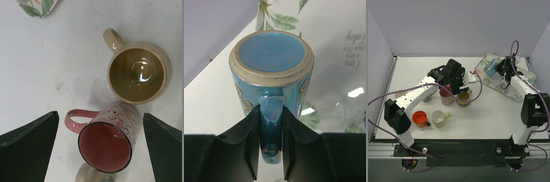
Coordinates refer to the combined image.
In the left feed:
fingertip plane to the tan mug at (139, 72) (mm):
150
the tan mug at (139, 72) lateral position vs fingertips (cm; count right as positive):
6.7
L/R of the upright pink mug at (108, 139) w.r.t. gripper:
right
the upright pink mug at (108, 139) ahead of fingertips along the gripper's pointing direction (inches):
2.6
